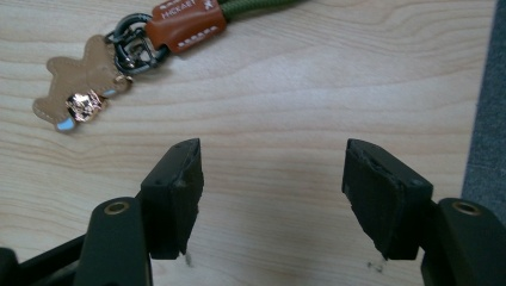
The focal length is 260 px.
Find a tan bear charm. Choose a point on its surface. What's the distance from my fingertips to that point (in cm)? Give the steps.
Where the fingertips would meet: pixel (273, 157), depth: about 11.2 cm
Tan bear charm: pixel (88, 80), depth: about 13.9 cm
Forward = object depth - fingertip depth = 13.9 - 11.2 = 2.7 cm
Right of the fingertips: about -9.7 cm
Down from the fingertips: about -4.0 cm
Distance = sqrt(forward^2 + right^2 + down^2) = sqrt(2.7^2 + (-9.7)^2 + (-4.0)^2) = 10.8 cm
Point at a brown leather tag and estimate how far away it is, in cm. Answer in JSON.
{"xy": [186, 20], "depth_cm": 12.9}
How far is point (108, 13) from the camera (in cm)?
14.2
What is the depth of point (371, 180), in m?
0.081
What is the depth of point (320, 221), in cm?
14.0
